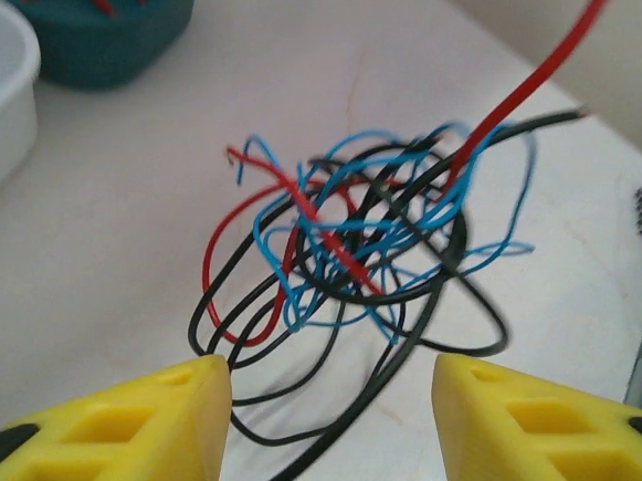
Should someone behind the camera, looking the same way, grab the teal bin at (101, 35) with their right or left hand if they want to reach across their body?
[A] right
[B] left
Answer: [A]
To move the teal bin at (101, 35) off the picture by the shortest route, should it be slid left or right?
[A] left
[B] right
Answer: [A]
